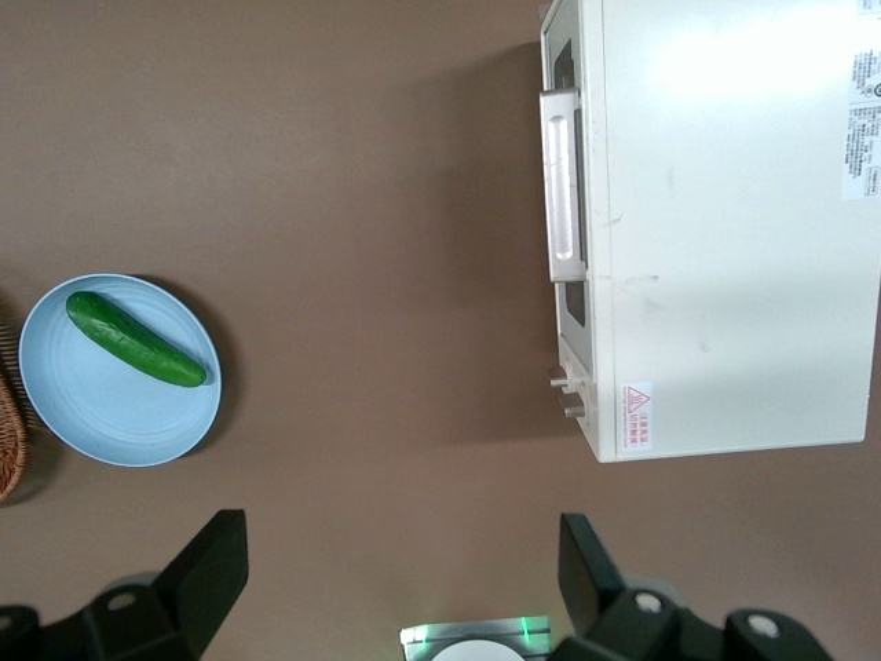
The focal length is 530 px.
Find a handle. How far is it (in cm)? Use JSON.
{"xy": [558, 102], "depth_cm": 36.0}
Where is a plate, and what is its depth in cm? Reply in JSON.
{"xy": [112, 412], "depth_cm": 60.7}
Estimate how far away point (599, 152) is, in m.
0.352
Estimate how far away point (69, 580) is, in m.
0.673
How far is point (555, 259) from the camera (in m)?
0.388
